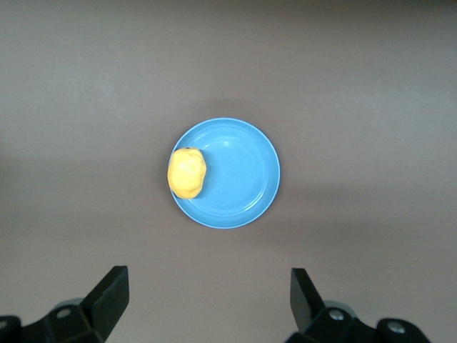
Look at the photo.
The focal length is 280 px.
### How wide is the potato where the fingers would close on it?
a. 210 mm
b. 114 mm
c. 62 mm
c

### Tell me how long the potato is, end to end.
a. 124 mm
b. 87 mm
b

